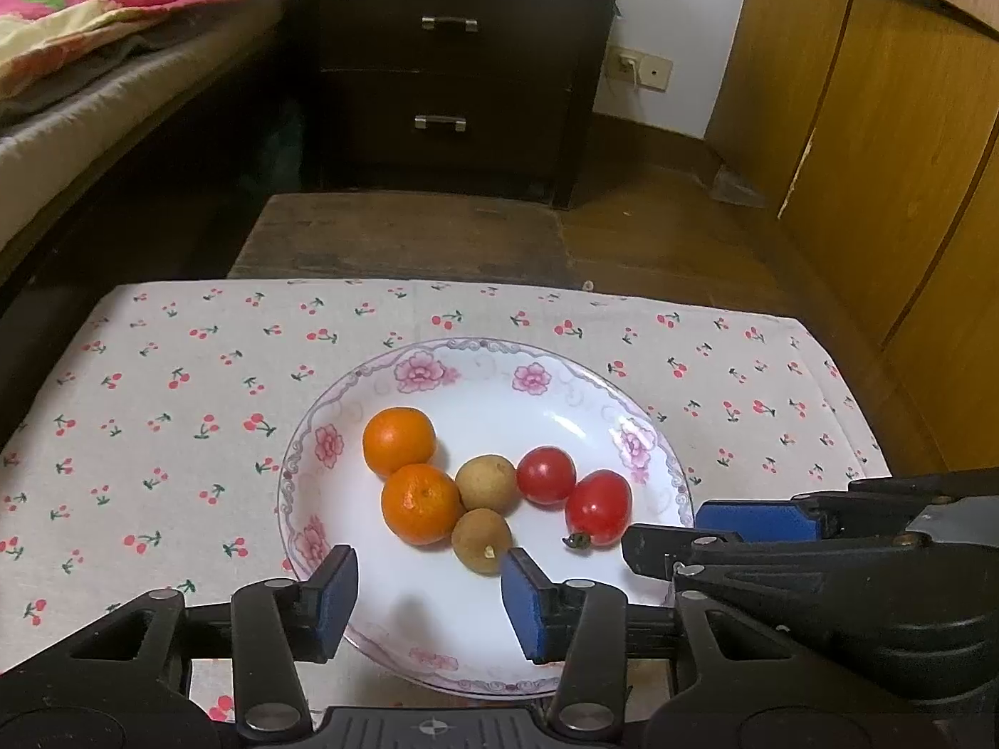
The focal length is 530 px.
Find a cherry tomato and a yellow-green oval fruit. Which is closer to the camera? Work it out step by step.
Cherry tomato: pixel (547, 474), depth ≈ 23.8 cm
Yellow-green oval fruit: pixel (479, 539), depth ≈ 21.6 cm
Comparison: 21.6 < 23.8
Closer to the camera: yellow-green oval fruit
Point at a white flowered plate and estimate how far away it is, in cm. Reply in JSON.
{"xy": [428, 619], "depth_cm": 21.3}
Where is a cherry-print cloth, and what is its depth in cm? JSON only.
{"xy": [139, 471], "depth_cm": 25.1}
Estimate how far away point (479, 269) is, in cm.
40.0
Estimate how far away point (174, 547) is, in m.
0.226
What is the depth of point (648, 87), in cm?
107.1
